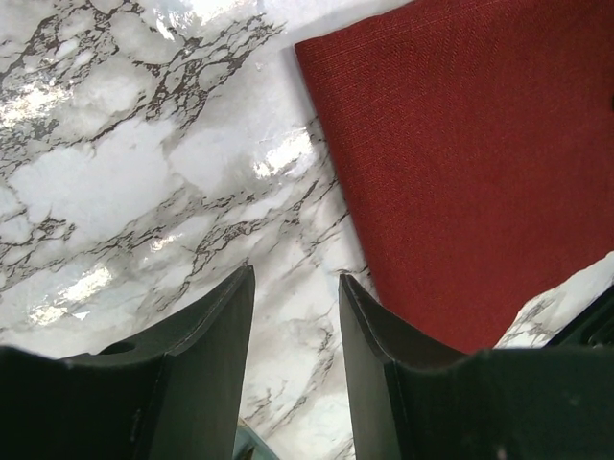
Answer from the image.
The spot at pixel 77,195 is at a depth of 153 mm.
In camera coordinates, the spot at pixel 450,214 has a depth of 243 mm.
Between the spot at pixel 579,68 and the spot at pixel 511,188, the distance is 88 mm.
